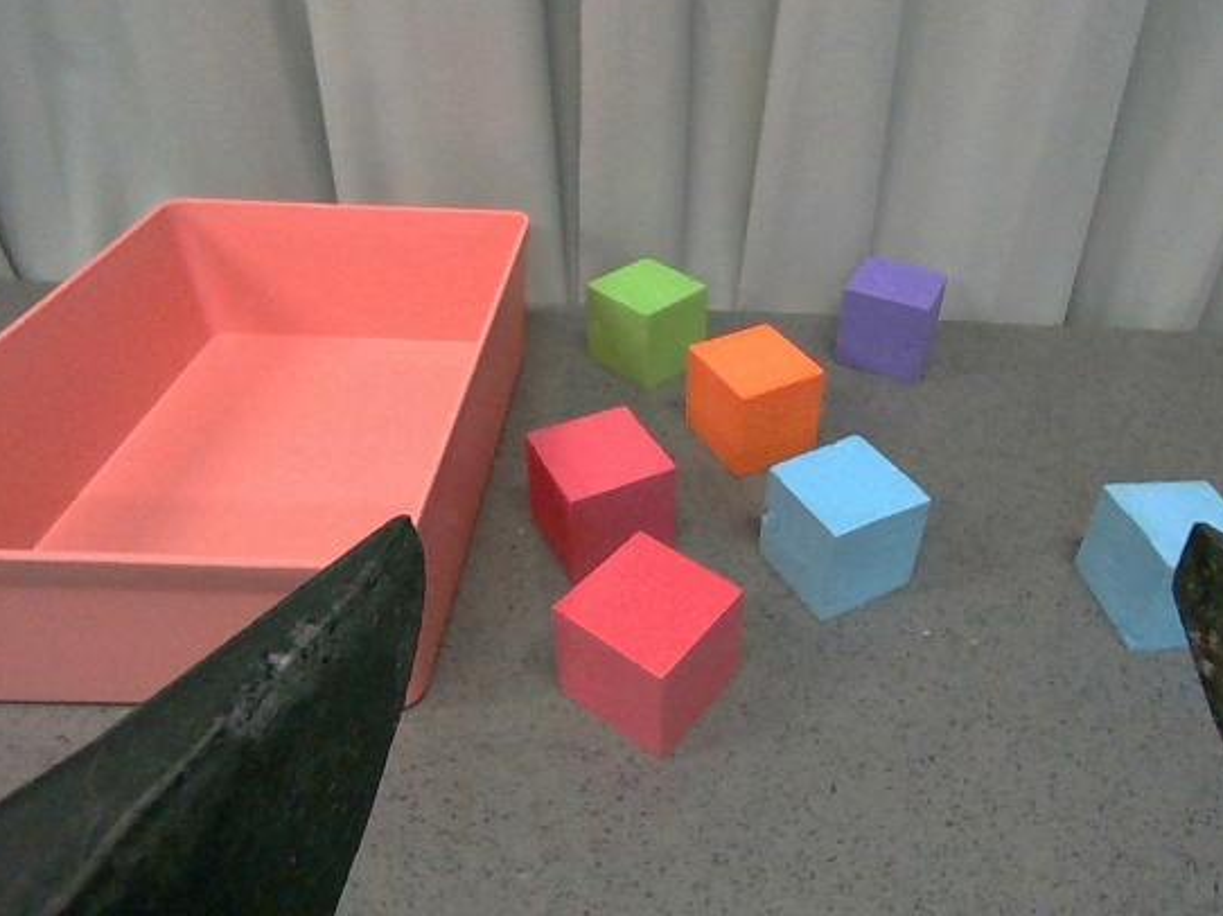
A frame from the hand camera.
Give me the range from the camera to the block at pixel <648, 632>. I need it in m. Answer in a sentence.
The block at pixel <648, 632> sits 0.371 m from the camera.
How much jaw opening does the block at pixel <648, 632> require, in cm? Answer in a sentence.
The block at pixel <648, 632> measures 8.2 cm across.
